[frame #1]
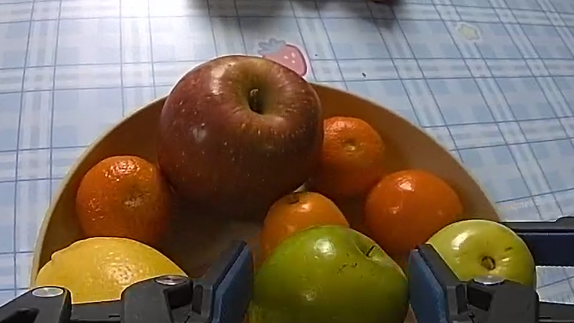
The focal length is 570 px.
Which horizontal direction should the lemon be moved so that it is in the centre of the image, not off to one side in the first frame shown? right
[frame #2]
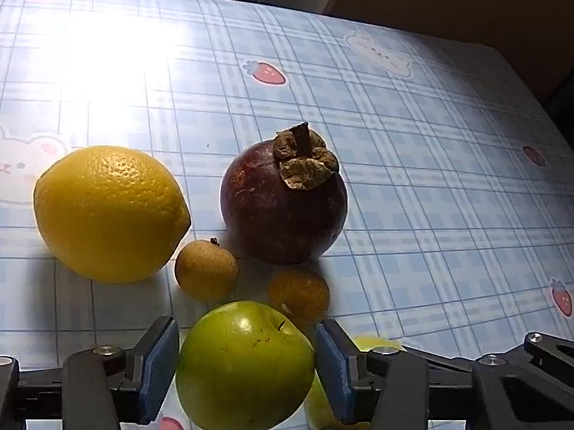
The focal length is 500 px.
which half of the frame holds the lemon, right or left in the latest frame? left
